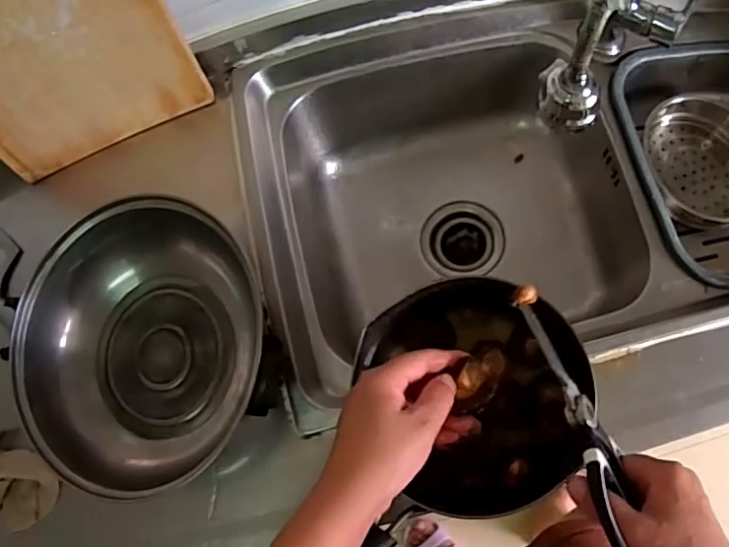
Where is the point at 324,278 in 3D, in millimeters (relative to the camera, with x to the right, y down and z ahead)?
(-49, 6, 749)

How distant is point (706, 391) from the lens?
514 mm

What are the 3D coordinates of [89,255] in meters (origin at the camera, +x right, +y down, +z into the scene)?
(-0.275, -0.028, 0.564)

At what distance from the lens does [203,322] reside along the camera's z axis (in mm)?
586

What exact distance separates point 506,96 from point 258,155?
35.7 centimetres

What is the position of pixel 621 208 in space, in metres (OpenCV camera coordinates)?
(0.283, -0.080, 0.638)

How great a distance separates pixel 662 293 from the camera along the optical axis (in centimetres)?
56.0

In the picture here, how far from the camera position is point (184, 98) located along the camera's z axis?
2.106ft

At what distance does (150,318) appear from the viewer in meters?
0.594

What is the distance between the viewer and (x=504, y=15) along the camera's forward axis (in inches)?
25.75

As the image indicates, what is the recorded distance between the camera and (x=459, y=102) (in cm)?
79.4

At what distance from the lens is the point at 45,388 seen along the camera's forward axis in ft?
1.785

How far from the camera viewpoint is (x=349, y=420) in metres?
0.378
